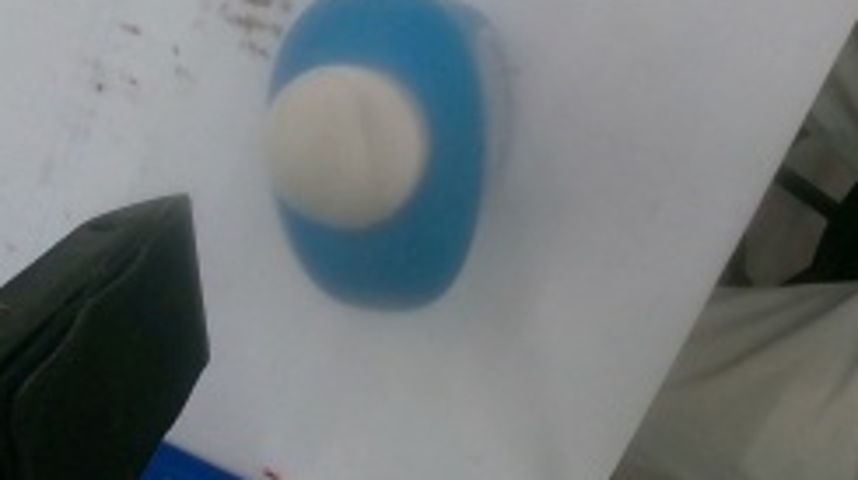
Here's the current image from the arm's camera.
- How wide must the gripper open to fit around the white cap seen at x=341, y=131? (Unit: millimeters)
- 32mm
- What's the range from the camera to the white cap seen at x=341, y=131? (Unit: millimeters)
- 143mm
